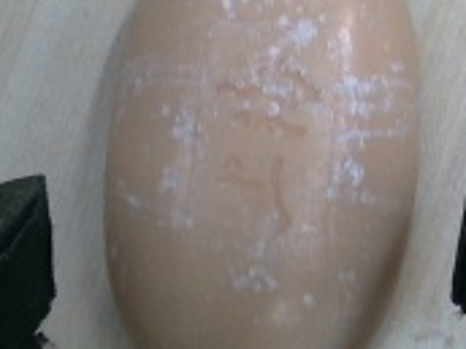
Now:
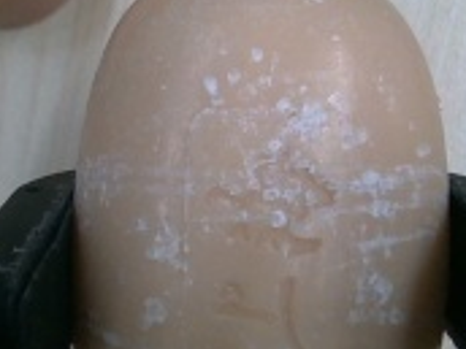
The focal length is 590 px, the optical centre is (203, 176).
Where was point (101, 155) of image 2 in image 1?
moved
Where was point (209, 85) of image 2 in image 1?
moved
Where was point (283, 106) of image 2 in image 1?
moved
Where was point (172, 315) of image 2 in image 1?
moved
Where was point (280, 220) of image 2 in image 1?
moved
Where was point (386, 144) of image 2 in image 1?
moved
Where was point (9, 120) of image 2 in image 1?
out of view
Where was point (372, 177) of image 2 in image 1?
moved
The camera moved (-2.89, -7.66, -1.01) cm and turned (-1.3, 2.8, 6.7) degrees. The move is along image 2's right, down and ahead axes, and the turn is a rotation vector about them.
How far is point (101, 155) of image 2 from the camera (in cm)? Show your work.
Match in image 1: it moved, so can't triangulate
Estimated depth ≈ 8.1 cm
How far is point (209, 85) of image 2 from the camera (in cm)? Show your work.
Match in image 1: it moved, so can't triangulate
Estimated depth ≈ 7.6 cm
